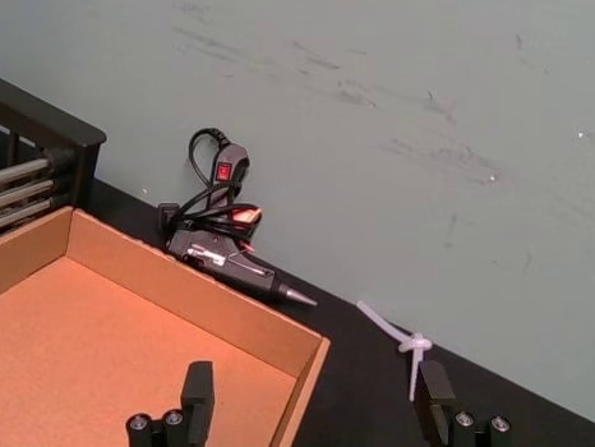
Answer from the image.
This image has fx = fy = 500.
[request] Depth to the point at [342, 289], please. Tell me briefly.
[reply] Roughly 43.8cm from the viewpoint.
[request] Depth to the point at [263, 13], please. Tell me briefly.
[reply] Roughly 37.5cm from the viewpoint.
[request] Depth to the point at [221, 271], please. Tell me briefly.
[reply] Roughly 38.7cm from the viewpoint.
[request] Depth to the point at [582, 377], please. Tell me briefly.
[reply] Roughly 40.2cm from the viewpoint.
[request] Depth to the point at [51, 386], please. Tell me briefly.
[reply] Roughly 26.8cm from the viewpoint.
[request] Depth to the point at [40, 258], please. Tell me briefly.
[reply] Roughly 33.5cm from the viewpoint.
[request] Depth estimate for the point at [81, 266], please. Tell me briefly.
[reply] The point at [81, 266] sits about 35.9cm away.
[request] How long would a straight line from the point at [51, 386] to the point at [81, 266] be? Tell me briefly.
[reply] Roughly 10.9cm.
